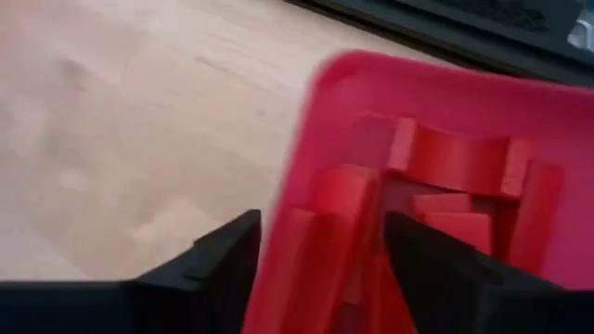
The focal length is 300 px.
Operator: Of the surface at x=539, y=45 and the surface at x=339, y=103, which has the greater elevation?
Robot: The surface at x=339, y=103
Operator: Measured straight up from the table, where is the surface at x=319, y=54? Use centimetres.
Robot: 0.0 cm
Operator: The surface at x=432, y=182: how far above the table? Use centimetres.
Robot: 2.2 cm
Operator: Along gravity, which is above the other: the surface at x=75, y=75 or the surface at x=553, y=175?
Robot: The surface at x=553, y=175
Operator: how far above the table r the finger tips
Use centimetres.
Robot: 8.0 cm
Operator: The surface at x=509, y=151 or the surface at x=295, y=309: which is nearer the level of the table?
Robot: The surface at x=509, y=151
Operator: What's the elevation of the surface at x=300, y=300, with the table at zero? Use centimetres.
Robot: 5.1 cm
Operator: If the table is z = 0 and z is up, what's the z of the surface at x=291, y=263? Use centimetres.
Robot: 5.9 cm
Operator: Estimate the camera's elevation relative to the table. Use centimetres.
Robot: 18.9 cm
